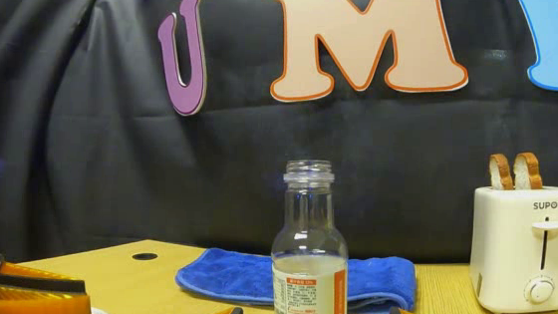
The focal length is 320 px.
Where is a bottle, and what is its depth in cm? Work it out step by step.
Location: (309, 247)
Opposite edges: (273, 266), (346, 266)
Span in the image = 346 - 273 = 73 px
Physical span ~ 5.6 cm
Distance from the camera = focal length * physical span / span in the image = 320 * 5.6 / 73 = 24.5 cm
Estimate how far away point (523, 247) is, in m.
0.289
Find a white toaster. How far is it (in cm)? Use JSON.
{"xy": [530, 220], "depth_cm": 28.5}
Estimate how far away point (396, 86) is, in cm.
53.3
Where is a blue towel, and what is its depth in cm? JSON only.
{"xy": [229, 275], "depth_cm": 43.2}
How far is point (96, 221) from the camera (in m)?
0.733
